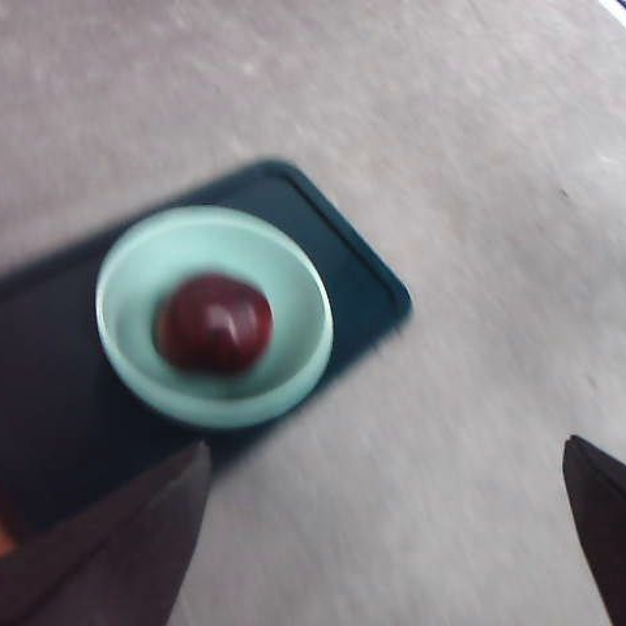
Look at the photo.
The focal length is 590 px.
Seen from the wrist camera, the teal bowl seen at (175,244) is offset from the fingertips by 4.9 inches to the left.
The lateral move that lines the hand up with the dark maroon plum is 3.7 inches to the left.
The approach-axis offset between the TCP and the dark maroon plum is 7.6 inches.
